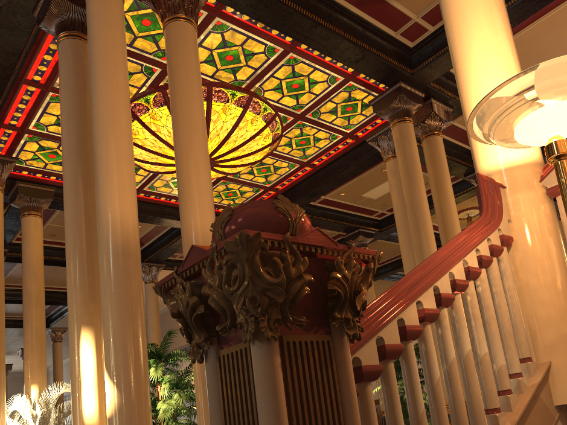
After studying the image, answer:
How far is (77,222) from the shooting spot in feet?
17.7

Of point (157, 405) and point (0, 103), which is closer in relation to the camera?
point (157, 405)

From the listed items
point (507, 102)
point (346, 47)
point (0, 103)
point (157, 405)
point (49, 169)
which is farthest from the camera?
point (49, 169)

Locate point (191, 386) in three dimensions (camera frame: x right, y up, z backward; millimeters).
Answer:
(-979, -1866, -5506)

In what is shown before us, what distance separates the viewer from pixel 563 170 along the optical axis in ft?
6.18

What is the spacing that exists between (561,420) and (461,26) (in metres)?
2.20

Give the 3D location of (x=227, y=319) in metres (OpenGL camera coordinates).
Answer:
(-0.14, -0.27, -1.31)

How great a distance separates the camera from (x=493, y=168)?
279 centimetres

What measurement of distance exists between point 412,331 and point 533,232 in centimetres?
116

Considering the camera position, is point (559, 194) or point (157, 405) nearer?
point (559, 194)

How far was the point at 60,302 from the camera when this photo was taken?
1778 centimetres

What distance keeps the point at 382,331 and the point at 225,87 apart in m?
7.29

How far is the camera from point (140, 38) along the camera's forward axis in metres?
7.57

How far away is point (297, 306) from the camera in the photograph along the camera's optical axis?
136 cm

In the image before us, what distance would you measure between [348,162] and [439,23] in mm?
3646

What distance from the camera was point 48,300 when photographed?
57.6 ft

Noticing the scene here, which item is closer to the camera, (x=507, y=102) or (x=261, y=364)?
(x=261, y=364)

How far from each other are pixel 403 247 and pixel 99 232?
18.8ft

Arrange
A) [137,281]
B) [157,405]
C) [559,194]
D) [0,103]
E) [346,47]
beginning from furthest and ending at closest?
[0,103], [346,47], [157,405], [137,281], [559,194]

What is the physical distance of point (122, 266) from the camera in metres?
4.56

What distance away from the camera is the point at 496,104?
191 centimetres

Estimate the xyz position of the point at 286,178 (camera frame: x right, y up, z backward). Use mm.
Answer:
(64, 702, -11745)

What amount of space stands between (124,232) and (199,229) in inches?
30.9
